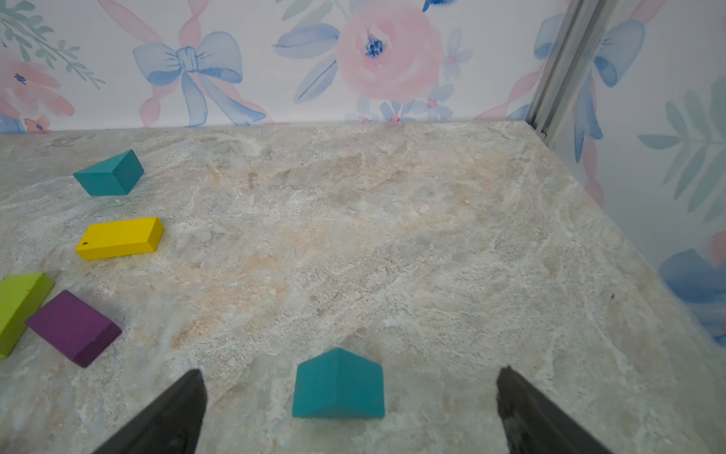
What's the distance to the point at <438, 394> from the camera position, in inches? 7.6
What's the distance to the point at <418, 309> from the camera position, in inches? 9.1
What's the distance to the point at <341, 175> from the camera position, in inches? 13.4
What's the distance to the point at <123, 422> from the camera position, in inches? 7.1
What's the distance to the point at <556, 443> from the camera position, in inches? 2.8
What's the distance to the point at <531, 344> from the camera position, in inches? 8.4
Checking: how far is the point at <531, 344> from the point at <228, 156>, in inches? 14.1
